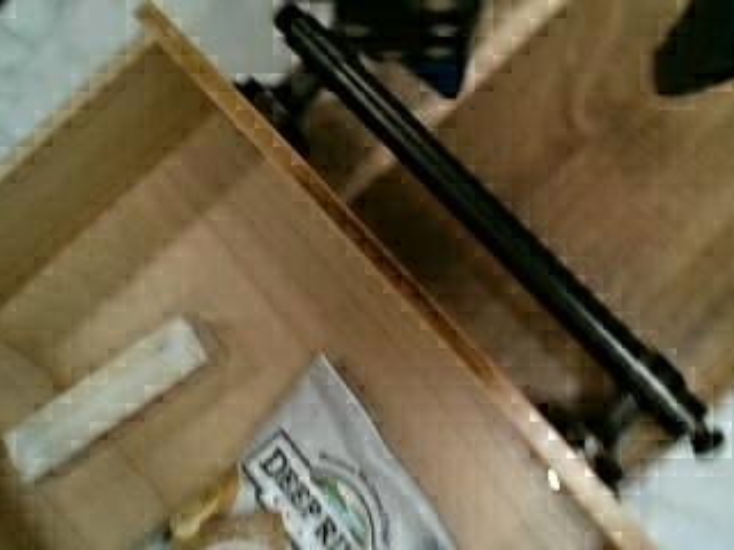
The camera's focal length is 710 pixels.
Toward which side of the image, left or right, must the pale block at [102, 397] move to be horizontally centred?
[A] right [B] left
A
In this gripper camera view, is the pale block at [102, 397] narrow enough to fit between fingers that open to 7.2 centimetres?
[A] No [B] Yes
B
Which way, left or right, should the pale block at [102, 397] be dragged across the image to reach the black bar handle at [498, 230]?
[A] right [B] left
A
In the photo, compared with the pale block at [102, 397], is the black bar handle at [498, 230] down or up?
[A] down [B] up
B
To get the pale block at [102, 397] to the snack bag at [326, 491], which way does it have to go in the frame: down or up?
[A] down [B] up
A
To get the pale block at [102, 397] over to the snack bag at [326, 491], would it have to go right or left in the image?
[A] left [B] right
B
